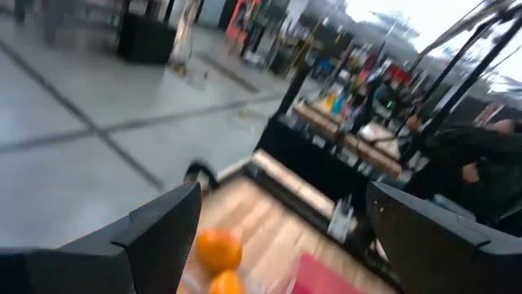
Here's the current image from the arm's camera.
Sideways adjustment for the smooth orange toy fruit located at (x=218, y=247)? (Unit: inches)
left by 3.5 inches
How far above or below the gripper's pointing line is the smooth orange toy fruit located at (x=218, y=247) in the wrist camera image? (Unit: inches)
down by 10.2 inches
How far off is the smooth orange toy fruit located at (x=218, y=247) from whoever took this picture? (Unit: inches)
roughly 17.9 inches
